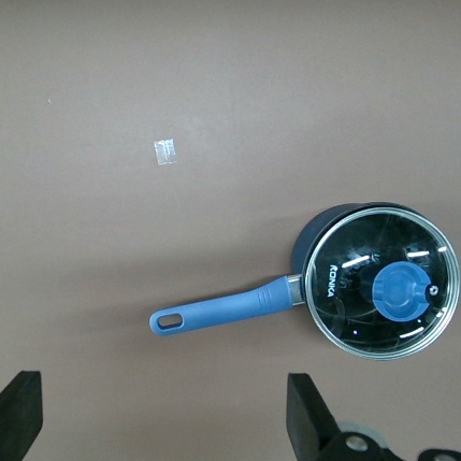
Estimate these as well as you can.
**How far forward, along the gripper's axis, is the blue handle at <271, 299> from the tips of the jaws in cm? Return JSON.**
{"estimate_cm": 29.6}

**Does the lid lie closer than 20 cm to the tips of the claw? Return JSON.**
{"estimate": false}

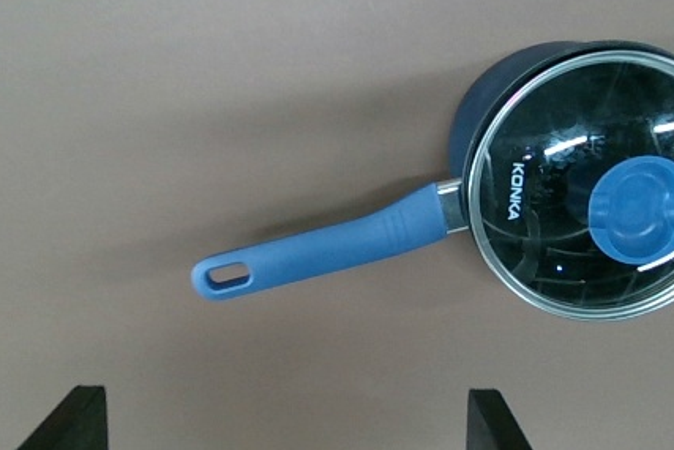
**How far forward, along the gripper's axis, is the lid from the tips of the jaws in cm? Return JSON.**
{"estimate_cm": 17.0}

**Does the blue knob lie closer than 50 cm to the tips of the claw? Return JSON.**
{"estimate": true}

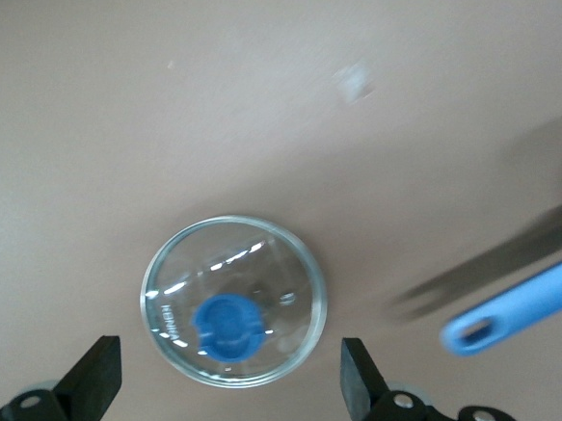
**How far forward, along the gripper's axis, is the lid from the tips of the jaws in cm? Return JSON.**
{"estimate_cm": 13.6}

**Does the blue handle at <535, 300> lie closer than 53 cm to the tips of the claw? Return JSON.**
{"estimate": true}

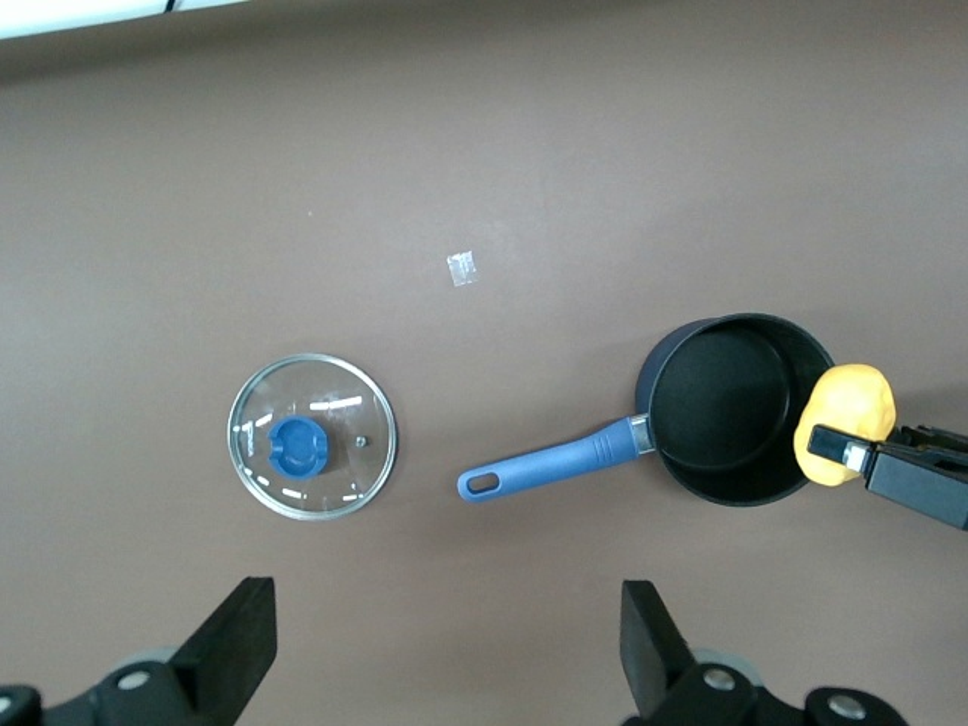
**How far forward, along the gripper's axis, is the blue knob from the tips of the jaws in cm? Return JSON.**
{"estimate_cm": 38.4}

**Does the yellow potato lie closer than 60 cm to the tips of the claw? Return JSON.**
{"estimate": true}

